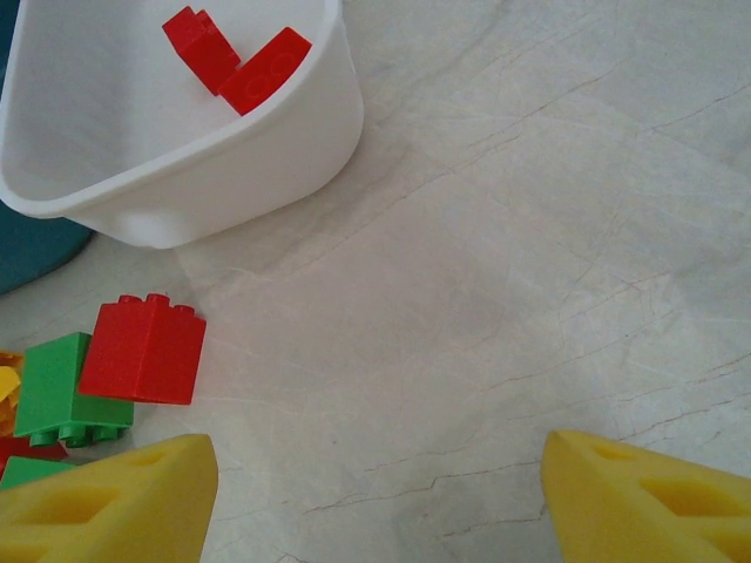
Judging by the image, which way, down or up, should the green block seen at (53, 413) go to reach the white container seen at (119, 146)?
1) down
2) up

2

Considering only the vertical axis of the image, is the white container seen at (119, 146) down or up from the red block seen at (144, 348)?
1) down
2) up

2

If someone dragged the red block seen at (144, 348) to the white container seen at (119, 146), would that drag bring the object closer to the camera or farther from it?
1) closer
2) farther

2

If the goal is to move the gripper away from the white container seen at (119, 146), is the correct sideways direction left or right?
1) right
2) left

1

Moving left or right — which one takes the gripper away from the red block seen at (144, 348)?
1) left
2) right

2

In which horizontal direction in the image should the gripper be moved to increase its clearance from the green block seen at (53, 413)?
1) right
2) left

1

